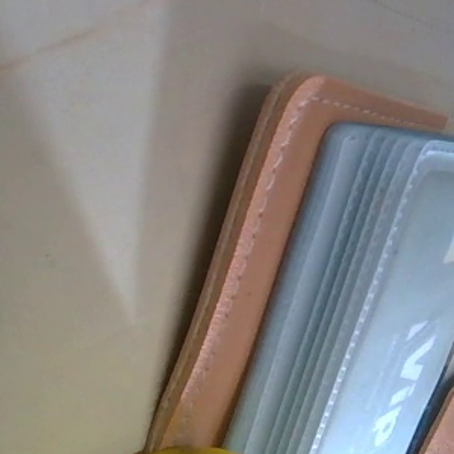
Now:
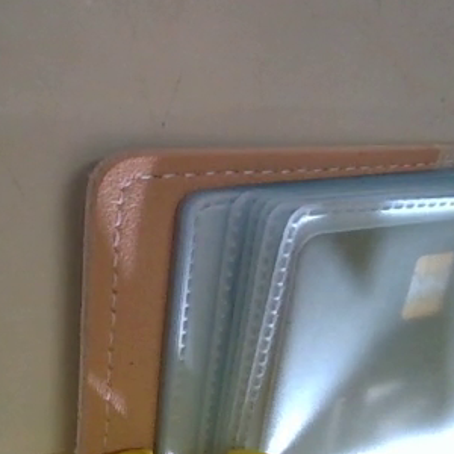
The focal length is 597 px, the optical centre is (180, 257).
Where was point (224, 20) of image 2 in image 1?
[335, 36]
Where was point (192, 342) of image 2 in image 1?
[293, 328]
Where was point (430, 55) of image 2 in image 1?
[428, 77]
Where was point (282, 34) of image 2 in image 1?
[362, 52]
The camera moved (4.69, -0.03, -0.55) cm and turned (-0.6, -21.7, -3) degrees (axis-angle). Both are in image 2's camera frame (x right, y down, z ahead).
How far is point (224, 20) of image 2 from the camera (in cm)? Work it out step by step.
Match in image 1: (335, 36)
Lens distortion: small
Without the rotation = (335, 36) rotated by (0.6, 21.7, 3) degrees = (635, -1)
Parallax in x = 635 − 224 = 411 px
Pixels from centre = 635 − 180 = 455 px
Depth = (focal length × move right − pixels from centre × move ahead) ÷ parallax = (597 × 4.69 − 455 × (-0.55)) ÷ 411 = (2799.93 − (-250.25)) ÷ 411 = 3050.18 ÷ 411 = 7.4 cm
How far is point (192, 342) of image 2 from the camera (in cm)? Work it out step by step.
Match in image 1: (293, 328)
Lens distortion: small
Without the rotation = (293, 328) rotated by (0.6, 21.7, 3) degrees = (554, 346)
Parallax in x = 554 − 192 = 362 px
Pixels from centre = 554 − 180 = 374 px
Depth = (focal length × move right − pixels from centre × move ahead) ÷ parallax = (597 × 4.69 − 374 × (-0.55)) ÷ 362 = (2799.93 − (-205.7)) ÷ 362 = 3005.63 ÷ 362 = 8.3 cm
